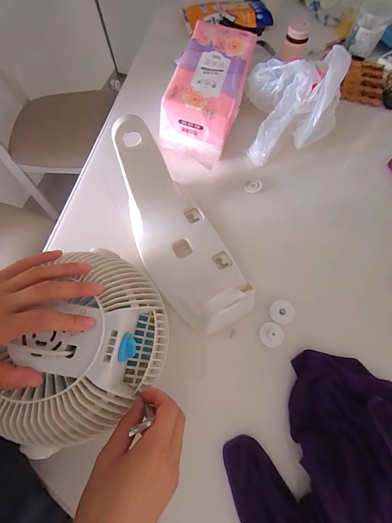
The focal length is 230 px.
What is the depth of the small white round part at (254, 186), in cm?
43.8
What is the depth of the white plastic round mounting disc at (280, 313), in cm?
34.9
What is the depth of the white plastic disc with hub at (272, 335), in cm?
34.1
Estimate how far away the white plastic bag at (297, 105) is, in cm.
43.7
